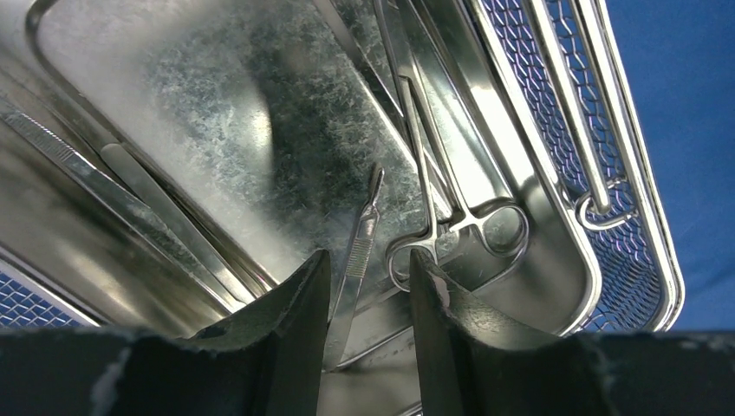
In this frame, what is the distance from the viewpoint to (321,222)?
0.172m

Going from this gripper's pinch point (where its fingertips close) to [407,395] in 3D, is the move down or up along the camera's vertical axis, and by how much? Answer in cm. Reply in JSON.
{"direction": "down", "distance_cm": 7.0}

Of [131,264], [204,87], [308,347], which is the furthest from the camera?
[131,264]

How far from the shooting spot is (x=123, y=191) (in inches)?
6.14

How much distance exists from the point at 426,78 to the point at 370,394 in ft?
0.496

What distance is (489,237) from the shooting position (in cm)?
19.0

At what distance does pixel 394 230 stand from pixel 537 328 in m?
0.076

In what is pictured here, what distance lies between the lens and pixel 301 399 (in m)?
0.085

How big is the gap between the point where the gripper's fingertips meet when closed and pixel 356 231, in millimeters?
29

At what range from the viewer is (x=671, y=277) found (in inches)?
4.99

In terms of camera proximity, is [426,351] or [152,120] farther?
[152,120]

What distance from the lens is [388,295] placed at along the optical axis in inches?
7.59

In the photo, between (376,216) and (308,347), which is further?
(376,216)

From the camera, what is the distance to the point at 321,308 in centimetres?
11.6

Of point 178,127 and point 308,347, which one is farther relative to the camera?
point 178,127

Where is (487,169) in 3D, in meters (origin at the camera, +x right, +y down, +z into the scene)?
(0.053, -0.019, 0.174)

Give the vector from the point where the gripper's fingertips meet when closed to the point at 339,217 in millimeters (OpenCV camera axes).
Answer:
(-14, -15, 23)

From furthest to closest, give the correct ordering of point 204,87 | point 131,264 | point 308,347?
point 131,264 > point 204,87 > point 308,347

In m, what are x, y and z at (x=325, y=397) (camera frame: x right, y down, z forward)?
(-0.025, 0.097, 0.191)

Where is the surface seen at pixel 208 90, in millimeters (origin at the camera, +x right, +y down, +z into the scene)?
(-64, -46, 143)

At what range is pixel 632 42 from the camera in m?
0.153

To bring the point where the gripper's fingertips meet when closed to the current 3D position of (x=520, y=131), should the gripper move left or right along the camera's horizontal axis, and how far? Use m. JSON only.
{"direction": "right", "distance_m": 0.050}

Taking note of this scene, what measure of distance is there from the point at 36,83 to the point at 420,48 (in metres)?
0.144

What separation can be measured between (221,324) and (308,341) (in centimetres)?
2.4

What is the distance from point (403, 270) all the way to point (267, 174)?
0.262 ft

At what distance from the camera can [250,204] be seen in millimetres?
165

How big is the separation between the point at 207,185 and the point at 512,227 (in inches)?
5.75
